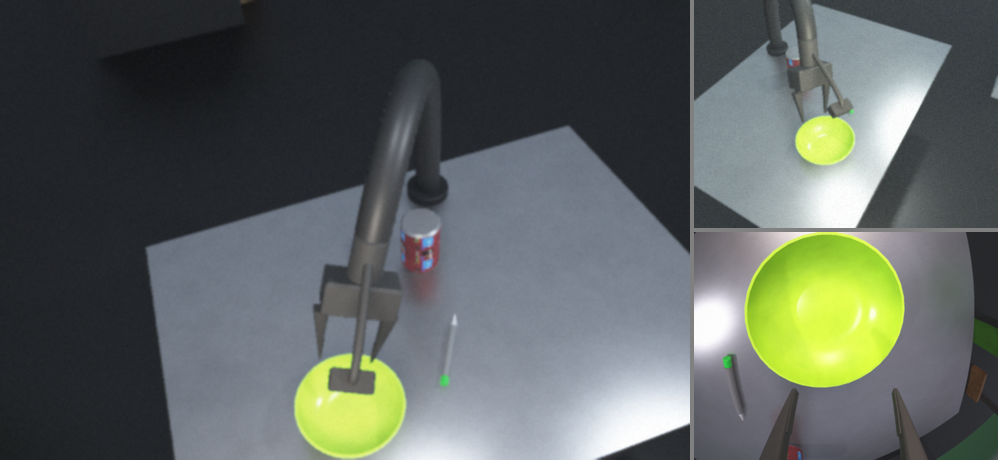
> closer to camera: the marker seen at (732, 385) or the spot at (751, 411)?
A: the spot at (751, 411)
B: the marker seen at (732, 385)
B
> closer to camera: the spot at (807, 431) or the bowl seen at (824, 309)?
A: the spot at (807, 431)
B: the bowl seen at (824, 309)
B
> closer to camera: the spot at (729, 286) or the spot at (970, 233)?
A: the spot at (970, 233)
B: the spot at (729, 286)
B
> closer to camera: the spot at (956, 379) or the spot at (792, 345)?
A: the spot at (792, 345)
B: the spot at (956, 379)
A
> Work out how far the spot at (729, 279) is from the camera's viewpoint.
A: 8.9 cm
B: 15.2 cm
B
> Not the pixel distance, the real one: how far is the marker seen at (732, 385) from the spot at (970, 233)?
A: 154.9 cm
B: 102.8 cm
A
